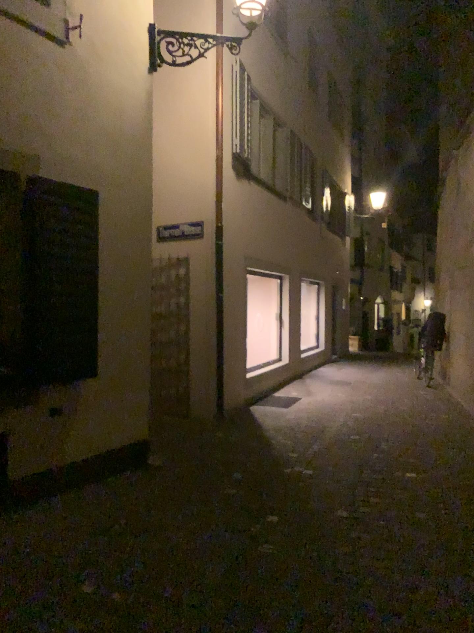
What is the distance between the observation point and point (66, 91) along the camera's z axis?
4137 mm

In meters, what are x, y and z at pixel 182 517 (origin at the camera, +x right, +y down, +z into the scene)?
(-0.38, 1.48, 3.79)

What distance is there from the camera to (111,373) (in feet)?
15.3

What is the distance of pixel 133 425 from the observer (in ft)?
16.1

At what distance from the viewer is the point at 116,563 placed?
312cm

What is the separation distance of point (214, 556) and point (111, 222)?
9.27ft

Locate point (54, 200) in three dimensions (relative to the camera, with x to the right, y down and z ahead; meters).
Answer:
(-1.35, -0.81, 3.92)

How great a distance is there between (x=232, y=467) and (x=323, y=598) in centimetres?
210

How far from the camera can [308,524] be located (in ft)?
12.1

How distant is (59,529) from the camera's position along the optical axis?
3504 mm

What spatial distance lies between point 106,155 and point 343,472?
3.49 meters

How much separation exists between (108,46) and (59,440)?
3.33 m

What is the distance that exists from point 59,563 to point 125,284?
242 centimetres

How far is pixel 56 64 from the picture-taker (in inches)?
159

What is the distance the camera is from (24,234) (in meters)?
3.88

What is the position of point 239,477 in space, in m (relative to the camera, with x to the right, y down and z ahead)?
(0.03, 1.46, 4.61)

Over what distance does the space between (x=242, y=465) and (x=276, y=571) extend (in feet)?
6.05

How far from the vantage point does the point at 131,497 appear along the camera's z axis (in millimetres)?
4082
